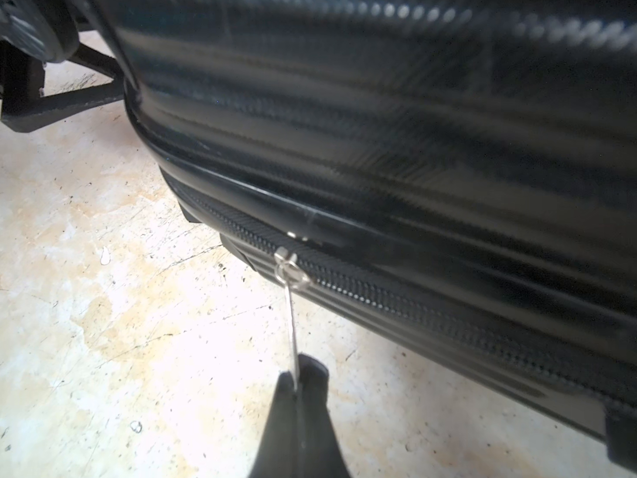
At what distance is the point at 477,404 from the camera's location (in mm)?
183

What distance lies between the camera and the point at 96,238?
0.25 metres

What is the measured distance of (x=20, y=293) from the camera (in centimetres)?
22.5

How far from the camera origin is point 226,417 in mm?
182

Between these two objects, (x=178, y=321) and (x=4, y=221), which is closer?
(x=178, y=321)

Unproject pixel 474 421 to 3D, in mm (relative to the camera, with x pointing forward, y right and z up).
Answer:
(179, 87, -96)

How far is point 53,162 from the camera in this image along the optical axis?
0.29 metres

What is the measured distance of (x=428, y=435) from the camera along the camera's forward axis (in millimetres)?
177

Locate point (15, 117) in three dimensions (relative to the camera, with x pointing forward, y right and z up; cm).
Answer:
(16.1, -18.7, 7.0)

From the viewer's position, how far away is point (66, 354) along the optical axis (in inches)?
7.95

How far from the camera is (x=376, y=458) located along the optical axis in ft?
0.56

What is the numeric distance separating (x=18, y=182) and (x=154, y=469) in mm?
308

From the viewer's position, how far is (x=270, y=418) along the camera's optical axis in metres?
0.08

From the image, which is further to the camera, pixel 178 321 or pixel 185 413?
pixel 178 321

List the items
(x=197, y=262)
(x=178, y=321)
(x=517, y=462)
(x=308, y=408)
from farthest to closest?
(x=197, y=262) → (x=178, y=321) → (x=517, y=462) → (x=308, y=408)

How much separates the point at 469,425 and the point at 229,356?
5.89 inches

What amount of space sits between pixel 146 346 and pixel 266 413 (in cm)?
9.8

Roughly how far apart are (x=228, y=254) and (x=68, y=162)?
0.22 m

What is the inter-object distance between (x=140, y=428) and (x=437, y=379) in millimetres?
189

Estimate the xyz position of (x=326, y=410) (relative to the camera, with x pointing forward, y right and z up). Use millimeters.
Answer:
(82, 2, -43)

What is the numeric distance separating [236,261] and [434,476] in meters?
0.17

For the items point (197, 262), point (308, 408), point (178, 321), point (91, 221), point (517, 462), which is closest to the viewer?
point (308, 408)

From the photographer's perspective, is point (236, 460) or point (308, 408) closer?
point (308, 408)
